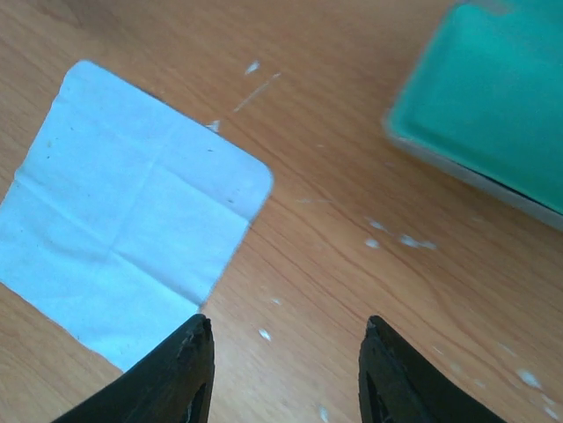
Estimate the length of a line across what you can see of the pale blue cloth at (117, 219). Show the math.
Real span ≈ 13.8 cm
Opposite edges: (57, 321), (179, 114)
Span in pixels = √((179 − 57)² + (321 − 114)²) = 240 px
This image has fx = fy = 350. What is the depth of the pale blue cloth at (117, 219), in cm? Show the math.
Depth = focal length × real span ÷ span in pixels = 350 × 13.8 ÷ 240 = 20.1 cm
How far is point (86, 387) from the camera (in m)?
0.19
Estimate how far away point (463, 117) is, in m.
0.16
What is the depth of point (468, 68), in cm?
15.6
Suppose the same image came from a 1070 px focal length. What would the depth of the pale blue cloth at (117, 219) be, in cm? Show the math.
Depth = focal length × real span ÷ span in pixels = 1070 × 13.8 ÷ 240 = 61.5 cm
